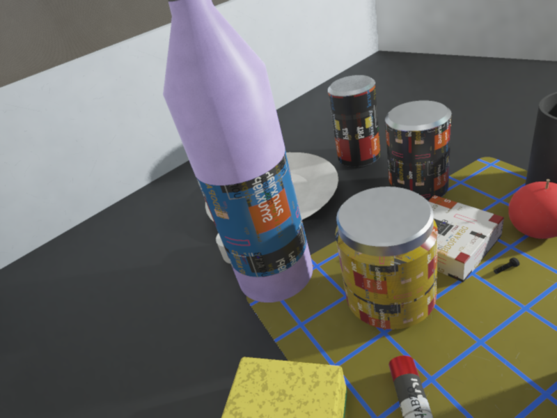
> the battery seen at (409,388) further from lens than the point at (310,282)
Answer yes or no.
no
> How far away does the bolt seen at (507,265) sit from the point where this was shot?
0.394 m
> Relative to the camera, is the can seen at (355,120) farther off than the point at (144,389)? Answer yes or no.
yes
> distance from the bolt seen at (507,265) to the point at (144,389)?
0.374 m
> How far is the point at (357,282) from me, looking through this camera?
0.349 m
> Relative to the camera, is the point at (205,85) nearer than the point at (111,276)? Answer yes or no.
yes
> From where this photo was taken, how far away is the point at (454,216)?
0.435 m
